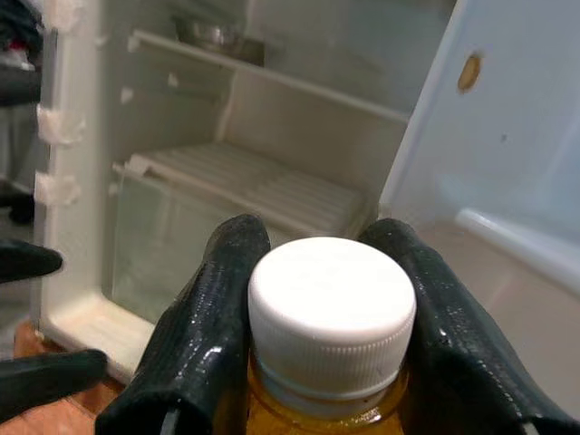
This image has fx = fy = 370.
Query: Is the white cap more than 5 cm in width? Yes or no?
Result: No
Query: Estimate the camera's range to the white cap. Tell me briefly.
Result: The z-distance from the camera to the white cap is 5.9 cm.
